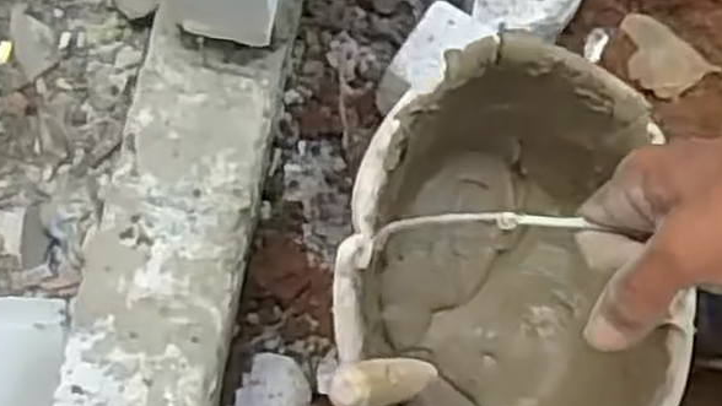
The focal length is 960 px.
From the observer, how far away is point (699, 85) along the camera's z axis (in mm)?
1138

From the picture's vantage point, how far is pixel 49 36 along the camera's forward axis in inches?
50.69

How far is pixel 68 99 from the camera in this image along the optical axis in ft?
4.109

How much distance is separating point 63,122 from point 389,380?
78.4 centimetres

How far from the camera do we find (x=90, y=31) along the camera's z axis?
1.297 m

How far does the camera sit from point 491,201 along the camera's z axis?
2.754 feet

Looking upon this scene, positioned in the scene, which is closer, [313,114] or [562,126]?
[562,126]

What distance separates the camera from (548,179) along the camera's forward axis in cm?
81.9

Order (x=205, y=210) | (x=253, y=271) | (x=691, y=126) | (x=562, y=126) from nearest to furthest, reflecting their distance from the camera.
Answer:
(x=562, y=126) → (x=205, y=210) → (x=253, y=271) → (x=691, y=126)

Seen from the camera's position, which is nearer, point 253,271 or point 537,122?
point 537,122

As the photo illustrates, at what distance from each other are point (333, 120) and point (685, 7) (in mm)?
478

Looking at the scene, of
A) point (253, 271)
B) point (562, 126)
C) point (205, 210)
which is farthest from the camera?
point (253, 271)

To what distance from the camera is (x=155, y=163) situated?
2.850ft

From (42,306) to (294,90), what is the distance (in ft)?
1.265

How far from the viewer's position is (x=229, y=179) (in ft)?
2.874

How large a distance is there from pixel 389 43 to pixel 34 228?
484 millimetres

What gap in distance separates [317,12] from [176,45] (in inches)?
9.54

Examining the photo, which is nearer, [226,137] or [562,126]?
[562,126]

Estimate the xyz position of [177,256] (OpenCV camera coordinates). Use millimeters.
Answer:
(-162, 47, 839)

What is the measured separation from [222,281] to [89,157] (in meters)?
0.463

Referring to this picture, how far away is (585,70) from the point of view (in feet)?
2.313

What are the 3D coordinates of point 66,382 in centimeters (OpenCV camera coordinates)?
(-24.4, 14.8, 78.8)

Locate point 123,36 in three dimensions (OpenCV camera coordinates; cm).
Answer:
(-32.5, -22.8, 129.7)
